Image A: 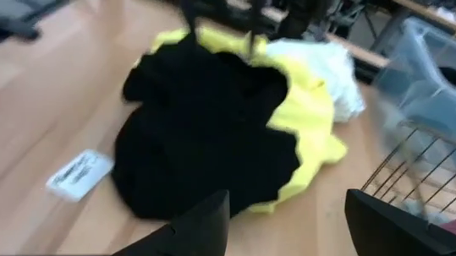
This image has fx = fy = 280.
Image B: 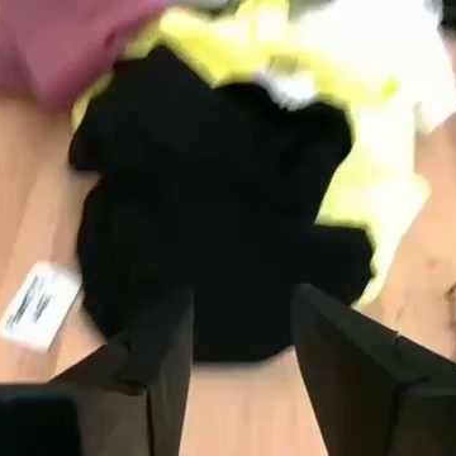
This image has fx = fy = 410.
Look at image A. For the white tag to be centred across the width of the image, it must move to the right.
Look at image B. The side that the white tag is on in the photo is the left.
